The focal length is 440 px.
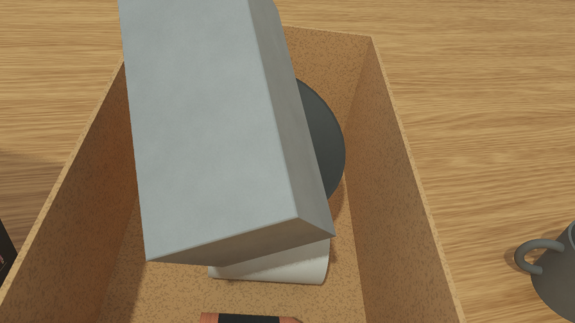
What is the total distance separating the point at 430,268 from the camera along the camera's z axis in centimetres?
30.0

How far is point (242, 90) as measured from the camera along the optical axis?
242 millimetres

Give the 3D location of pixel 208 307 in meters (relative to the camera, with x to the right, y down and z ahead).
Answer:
(-0.075, 0.140, 0.418)

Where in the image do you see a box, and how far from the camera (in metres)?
[219,132], 0.239 metres

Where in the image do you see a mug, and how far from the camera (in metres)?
(553,271), 0.462 metres

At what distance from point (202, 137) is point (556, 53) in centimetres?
97.3

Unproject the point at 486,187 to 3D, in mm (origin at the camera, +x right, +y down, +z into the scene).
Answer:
(273, 36, 601)

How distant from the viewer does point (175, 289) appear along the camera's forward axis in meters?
0.427

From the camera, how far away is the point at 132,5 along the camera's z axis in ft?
0.932

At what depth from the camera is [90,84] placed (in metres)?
0.649

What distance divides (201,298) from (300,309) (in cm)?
9.6

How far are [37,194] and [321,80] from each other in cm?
35.6

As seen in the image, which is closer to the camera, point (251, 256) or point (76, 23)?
point (251, 256)

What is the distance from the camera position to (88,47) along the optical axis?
0.720 m

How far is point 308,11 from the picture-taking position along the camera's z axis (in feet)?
3.060

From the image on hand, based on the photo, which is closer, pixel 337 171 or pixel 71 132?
pixel 337 171

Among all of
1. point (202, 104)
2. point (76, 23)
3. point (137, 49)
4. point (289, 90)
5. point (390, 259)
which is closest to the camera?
point (202, 104)

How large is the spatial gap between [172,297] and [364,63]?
33.9cm

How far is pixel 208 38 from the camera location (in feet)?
0.846
